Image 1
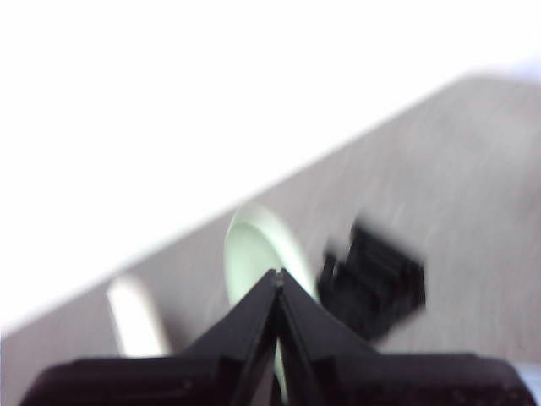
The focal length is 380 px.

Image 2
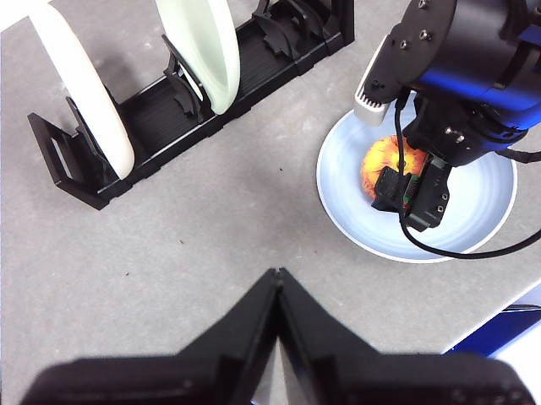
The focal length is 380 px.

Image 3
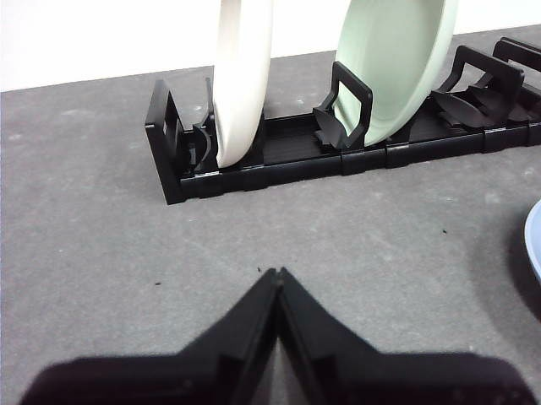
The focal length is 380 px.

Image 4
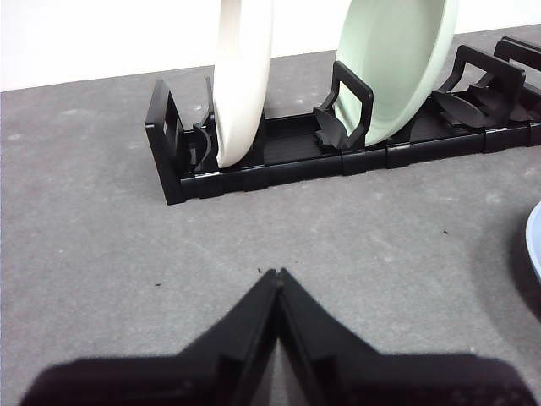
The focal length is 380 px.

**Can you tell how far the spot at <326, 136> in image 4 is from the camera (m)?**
0.406 m

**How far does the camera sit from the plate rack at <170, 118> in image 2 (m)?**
0.522 m

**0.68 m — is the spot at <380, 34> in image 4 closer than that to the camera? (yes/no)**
yes

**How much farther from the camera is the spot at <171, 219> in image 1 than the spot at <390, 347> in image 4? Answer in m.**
0.539 m

